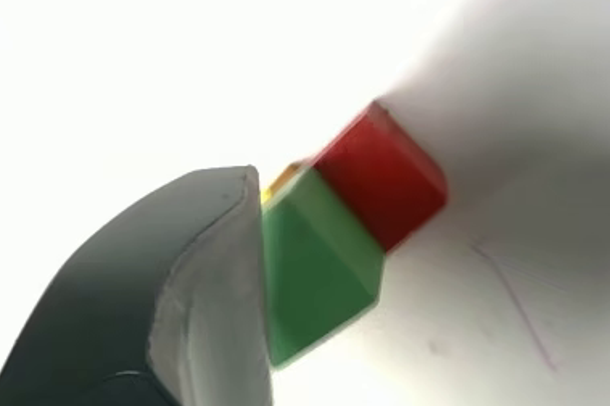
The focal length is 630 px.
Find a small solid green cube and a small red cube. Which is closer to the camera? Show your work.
Small solid green cube: at (324, 261), depth: about 19.7 cm
Small red cube: at (374, 165), depth: about 21.7 cm
Depths: 19.7 < 21.7
Closer: small solid green cube
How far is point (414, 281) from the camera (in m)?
0.26
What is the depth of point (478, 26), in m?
0.22
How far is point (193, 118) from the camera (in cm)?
25.6
